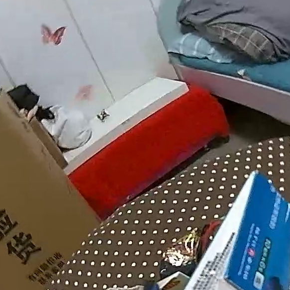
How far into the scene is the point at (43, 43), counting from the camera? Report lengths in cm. roughly 140.1 centimetres
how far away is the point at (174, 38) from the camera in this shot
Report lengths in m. roughly 1.616 metres
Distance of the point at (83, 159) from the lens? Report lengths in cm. roughly 132.7 centimetres
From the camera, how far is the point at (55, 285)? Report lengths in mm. roughly 287 millimetres
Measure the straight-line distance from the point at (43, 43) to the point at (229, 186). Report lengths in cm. roughly 138.0 centimetres
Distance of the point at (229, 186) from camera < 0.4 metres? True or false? true
